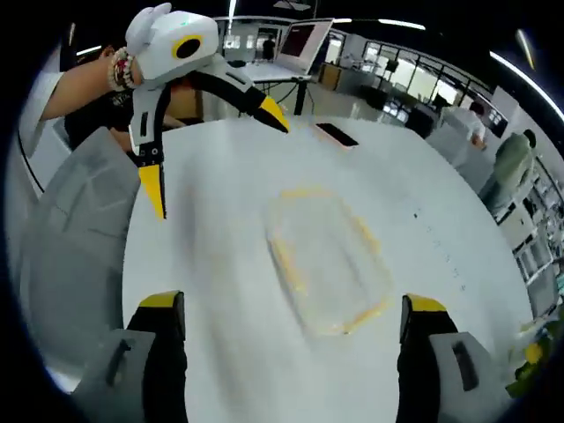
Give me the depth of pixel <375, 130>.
About 65.9 centimeters from the camera.
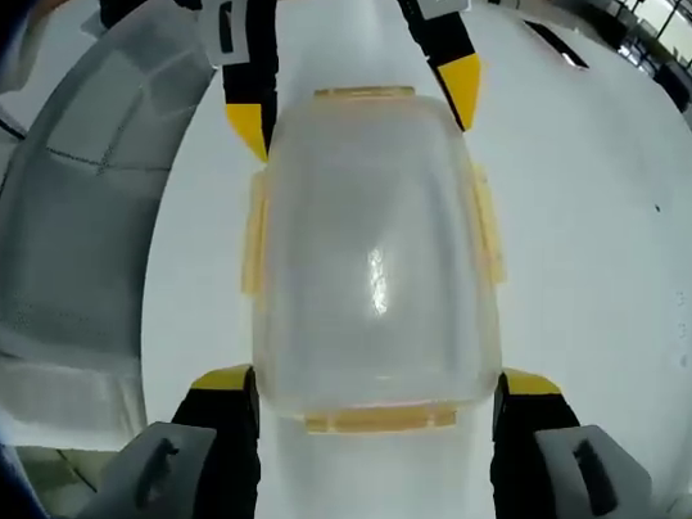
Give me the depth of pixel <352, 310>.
About 14.6 centimeters from the camera.
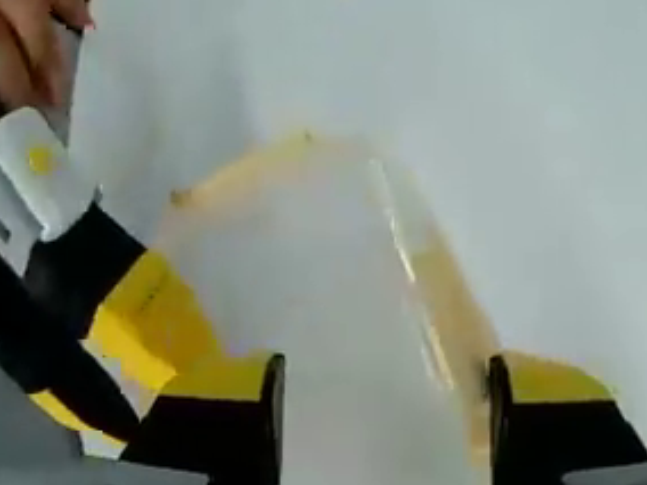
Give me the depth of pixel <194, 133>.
About 30.1 centimeters from the camera.
